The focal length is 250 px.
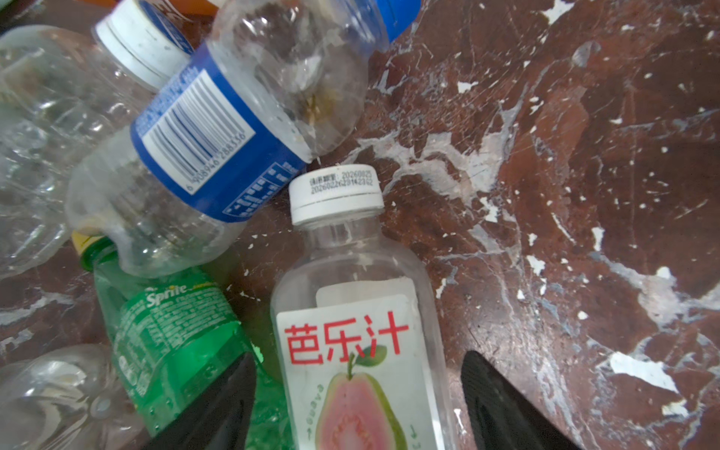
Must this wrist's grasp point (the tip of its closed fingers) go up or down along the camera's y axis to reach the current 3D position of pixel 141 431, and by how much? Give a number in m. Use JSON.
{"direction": "down", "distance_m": 0.067}

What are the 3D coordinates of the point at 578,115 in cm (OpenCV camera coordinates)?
(10.1, -4.7, 11.6)

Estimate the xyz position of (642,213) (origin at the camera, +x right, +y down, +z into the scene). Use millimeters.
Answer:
(126, -4, 112)

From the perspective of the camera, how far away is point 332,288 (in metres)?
0.090

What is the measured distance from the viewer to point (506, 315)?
123 mm

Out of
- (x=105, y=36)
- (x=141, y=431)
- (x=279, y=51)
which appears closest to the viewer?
(x=279, y=51)

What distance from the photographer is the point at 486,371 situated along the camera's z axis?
7.9cm

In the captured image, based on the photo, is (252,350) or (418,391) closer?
(418,391)

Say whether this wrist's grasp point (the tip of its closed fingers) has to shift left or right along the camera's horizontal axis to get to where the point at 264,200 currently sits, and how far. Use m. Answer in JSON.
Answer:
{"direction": "left", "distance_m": 0.041}

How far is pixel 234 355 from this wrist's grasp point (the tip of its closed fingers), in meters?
0.065

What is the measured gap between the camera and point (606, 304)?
0.115 meters

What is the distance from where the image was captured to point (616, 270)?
0.375 feet

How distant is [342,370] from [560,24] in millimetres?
169

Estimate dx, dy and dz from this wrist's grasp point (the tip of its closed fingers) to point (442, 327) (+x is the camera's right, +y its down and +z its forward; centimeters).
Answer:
(4.4, -0.2, 3.4)

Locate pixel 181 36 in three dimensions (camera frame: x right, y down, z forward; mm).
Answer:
(-87, -86, 123)

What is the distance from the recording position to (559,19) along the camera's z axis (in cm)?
11.6

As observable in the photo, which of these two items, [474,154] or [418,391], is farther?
[474,154]

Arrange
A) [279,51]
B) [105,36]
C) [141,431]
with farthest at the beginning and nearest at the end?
[141,431]
[105,36]
[279,51]

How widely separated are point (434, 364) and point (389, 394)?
0.018 metres

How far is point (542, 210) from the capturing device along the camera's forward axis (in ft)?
0.391

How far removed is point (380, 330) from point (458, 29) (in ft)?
0.446

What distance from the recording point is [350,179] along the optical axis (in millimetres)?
95

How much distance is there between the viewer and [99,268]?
13.0 centimetres

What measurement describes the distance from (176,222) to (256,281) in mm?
58

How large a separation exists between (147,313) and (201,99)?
8.6 cm

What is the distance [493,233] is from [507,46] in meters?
0.084

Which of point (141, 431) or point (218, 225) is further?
point (141, 431)
